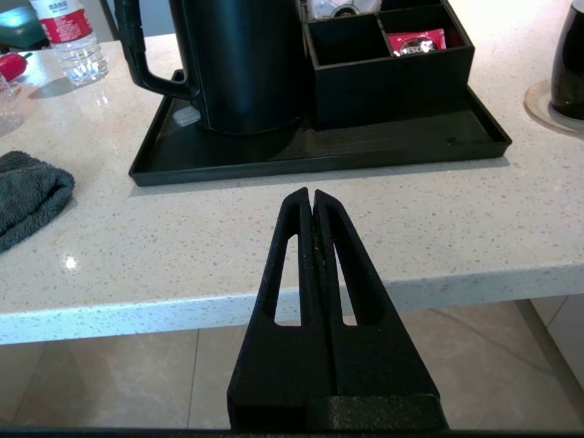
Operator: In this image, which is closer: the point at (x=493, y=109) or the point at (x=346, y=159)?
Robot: the point at (x=346, y=159)
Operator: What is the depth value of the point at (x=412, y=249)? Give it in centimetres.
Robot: 30.0 centimetres
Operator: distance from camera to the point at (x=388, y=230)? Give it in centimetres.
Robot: 31.6 centimetres
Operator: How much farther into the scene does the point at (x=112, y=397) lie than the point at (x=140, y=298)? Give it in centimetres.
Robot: 86.7 centimetres
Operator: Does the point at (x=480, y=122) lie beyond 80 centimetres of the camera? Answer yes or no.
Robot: no
